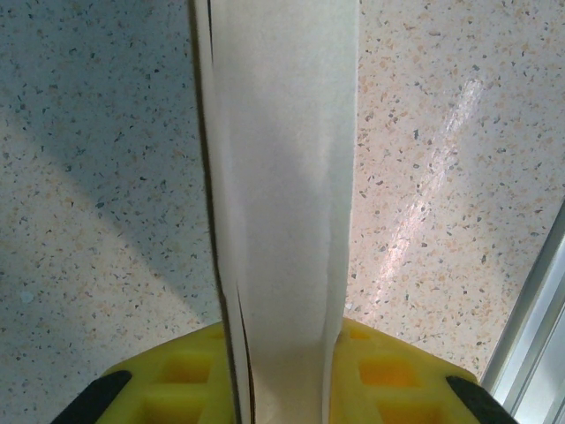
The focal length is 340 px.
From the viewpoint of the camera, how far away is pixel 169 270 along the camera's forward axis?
0.664 feet

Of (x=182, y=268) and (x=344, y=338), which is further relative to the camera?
(x=182, y=268)

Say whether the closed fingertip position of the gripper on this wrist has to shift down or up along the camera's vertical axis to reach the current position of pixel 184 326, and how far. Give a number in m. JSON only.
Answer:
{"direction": "down", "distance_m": 0.035}

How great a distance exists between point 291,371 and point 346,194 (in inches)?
1.52

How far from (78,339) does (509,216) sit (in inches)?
10.63

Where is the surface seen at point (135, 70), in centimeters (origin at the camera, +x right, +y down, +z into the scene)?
(-8.0, -7.7, 18.7)

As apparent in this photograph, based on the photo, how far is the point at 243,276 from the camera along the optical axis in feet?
0.219

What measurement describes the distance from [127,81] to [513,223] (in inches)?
9.32

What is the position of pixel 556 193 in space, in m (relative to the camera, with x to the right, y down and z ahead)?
(0.162, -0.011, 0.201)

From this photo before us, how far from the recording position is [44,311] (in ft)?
0.670

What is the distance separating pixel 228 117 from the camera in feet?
0.200

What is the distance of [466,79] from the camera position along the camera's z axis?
0.626 feet

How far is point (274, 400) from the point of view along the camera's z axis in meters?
0.074

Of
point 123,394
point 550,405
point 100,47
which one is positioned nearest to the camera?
point 123,394

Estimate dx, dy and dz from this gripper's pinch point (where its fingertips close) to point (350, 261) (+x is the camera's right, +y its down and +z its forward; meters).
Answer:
(0.039, -0.004, 0.111)

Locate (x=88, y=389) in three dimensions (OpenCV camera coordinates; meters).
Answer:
(-0.034, 0.031, 0.060)

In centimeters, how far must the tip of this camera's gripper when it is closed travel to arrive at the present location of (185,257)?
12.3

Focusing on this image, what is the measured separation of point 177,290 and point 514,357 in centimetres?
21.3

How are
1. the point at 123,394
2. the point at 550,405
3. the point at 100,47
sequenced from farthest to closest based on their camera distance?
1. the point at 550,405
2. the point at 100,47
3. the point at 123,394

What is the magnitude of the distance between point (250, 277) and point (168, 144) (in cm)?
14.7

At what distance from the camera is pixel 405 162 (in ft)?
0.645

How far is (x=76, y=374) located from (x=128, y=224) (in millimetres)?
102

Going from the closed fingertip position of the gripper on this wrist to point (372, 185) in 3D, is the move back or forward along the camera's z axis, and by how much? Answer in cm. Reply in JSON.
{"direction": "forward", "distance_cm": 10.5}

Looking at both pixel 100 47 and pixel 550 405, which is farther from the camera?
pixel 550 405

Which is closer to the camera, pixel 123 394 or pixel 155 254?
pixel 123 394

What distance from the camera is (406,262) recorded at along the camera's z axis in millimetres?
205

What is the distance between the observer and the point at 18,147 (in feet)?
0.627
